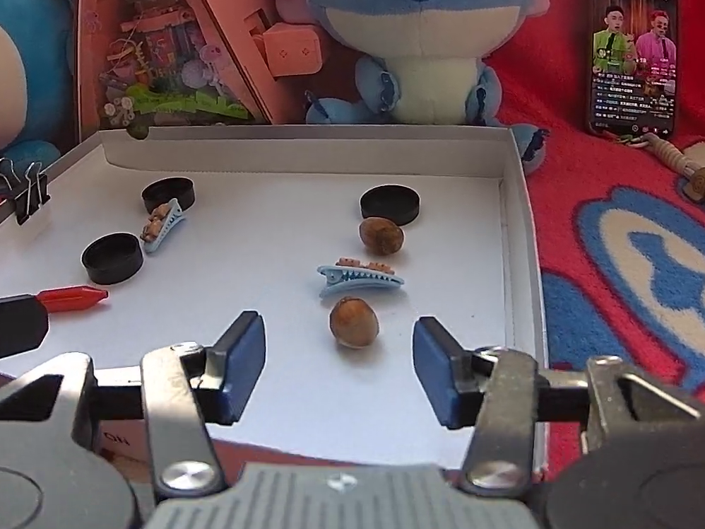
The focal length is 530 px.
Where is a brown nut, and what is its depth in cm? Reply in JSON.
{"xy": [352, 323], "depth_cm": 20.8}
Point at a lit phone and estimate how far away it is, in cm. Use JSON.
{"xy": [633, 37], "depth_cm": 35.3}
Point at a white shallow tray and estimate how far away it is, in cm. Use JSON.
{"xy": [520, 242], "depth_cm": 22.6}
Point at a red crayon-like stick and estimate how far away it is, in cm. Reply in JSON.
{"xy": [71, 298], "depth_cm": 23.7}
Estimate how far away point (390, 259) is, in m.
0.262
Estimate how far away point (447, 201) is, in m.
0.300
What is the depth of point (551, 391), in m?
0.083
